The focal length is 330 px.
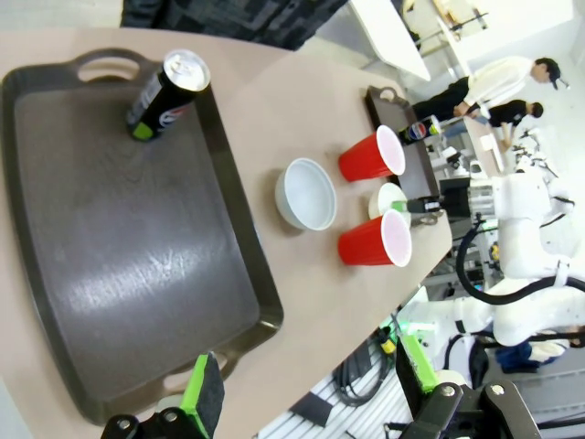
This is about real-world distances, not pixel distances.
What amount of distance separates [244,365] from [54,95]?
42.5 centimetres

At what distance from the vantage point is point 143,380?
329 millimetres

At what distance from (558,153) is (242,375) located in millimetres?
4821

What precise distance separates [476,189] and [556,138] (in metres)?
4.320

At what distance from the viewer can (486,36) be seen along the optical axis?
3910 mm

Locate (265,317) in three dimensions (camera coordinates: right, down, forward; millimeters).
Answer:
(-28, 129, 458)

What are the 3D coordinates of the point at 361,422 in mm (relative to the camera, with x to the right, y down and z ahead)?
(207, 531, 775)

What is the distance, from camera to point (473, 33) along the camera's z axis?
404.4 cm

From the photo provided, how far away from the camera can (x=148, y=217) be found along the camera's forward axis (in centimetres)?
37.5

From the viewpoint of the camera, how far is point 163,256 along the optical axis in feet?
1.247

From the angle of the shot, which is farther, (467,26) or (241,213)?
(467,26)

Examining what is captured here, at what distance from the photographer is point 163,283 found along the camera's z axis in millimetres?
373

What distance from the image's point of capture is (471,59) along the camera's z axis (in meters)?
4.233

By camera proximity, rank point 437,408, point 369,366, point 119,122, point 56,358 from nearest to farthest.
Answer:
point 437,408 → point 56,358 → point 119,122 → point 369,366

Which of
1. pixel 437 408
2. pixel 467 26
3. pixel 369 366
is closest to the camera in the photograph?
pixel 437 408

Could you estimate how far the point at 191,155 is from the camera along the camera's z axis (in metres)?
0.435

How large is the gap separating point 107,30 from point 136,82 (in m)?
0.098

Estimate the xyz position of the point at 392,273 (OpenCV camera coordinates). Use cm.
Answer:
(24.8, 10.7, 73.4)

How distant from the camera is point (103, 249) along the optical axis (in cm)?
32.8

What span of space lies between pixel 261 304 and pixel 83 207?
0.271 meters

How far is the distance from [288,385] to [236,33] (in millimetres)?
662

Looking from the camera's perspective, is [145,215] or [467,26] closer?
[145,215]

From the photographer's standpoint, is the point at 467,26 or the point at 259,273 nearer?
the point at 259,273
